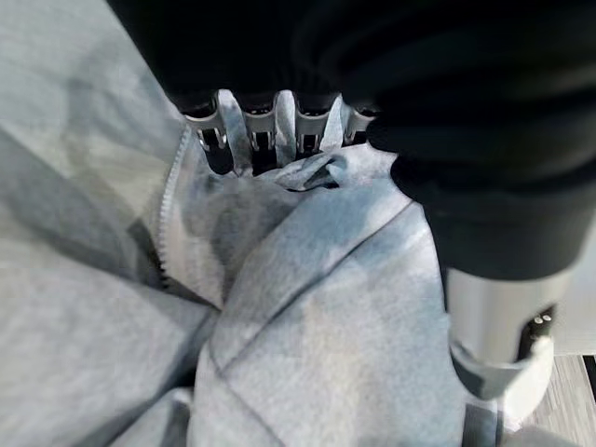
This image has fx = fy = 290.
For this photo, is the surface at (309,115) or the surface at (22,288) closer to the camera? surface at (22,288)
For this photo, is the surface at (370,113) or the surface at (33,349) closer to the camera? surface at (33,349)
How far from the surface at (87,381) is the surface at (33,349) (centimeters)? 2
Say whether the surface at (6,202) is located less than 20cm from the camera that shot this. Yes
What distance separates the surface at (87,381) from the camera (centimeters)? 9
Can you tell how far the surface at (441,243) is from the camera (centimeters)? 8
